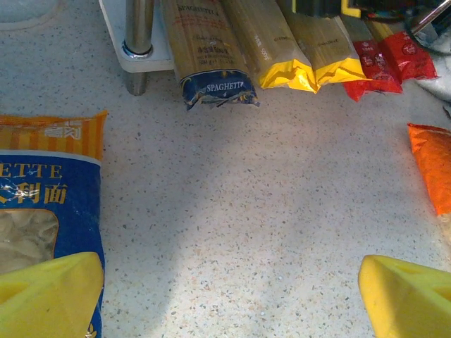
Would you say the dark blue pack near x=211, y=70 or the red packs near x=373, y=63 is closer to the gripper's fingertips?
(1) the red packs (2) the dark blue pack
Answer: 2
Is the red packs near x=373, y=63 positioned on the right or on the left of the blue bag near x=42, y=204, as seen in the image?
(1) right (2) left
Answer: 1
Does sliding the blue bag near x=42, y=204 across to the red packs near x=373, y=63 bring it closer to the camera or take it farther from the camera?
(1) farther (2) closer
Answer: 1
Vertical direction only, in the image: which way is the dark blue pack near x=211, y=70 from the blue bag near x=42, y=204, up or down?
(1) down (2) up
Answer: 2
